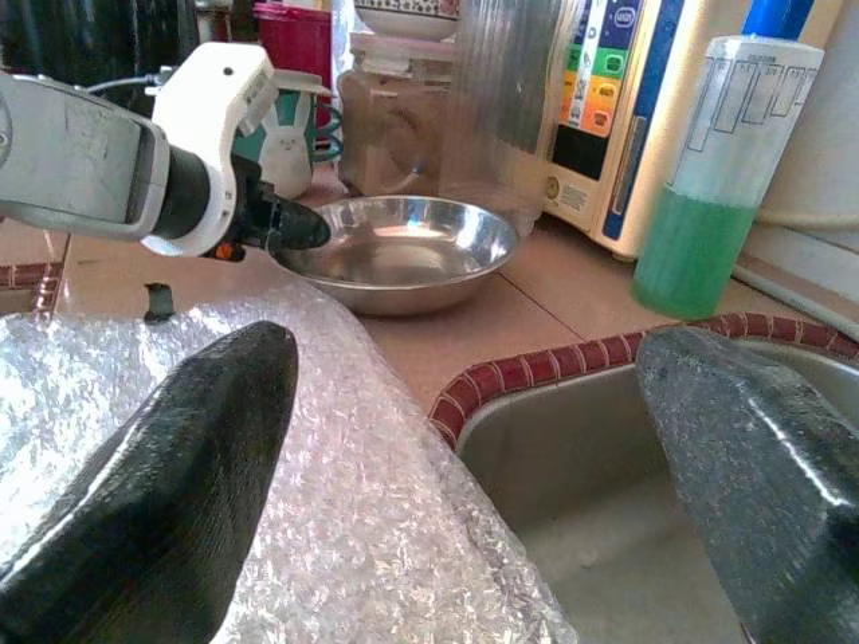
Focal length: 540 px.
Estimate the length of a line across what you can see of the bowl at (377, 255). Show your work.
True size: about 14.3 cm
Edges: (278, 255), (512, 255)
Apparent size = 512 - 278 = 234 px
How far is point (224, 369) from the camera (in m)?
0.07
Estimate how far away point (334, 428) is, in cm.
20.9
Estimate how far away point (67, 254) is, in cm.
37.1
